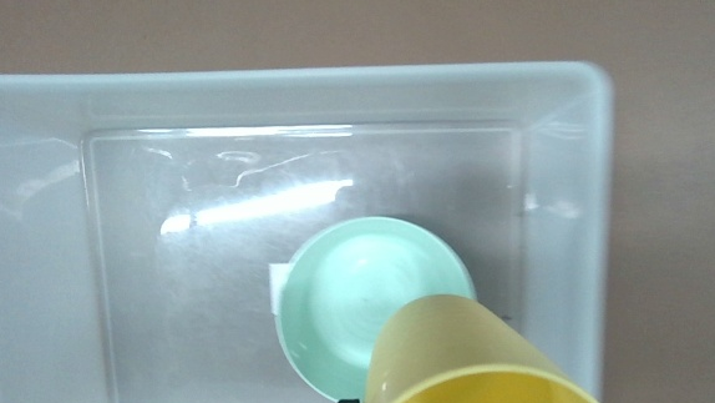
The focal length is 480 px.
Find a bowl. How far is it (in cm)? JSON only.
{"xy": [365, 290], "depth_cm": 33.5}
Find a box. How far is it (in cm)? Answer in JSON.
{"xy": [40, 273], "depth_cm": 28.3}
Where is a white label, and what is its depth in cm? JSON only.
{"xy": [278, 287], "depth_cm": 33.4}
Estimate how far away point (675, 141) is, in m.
0.326
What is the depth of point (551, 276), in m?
0.296
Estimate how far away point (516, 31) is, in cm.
31.5
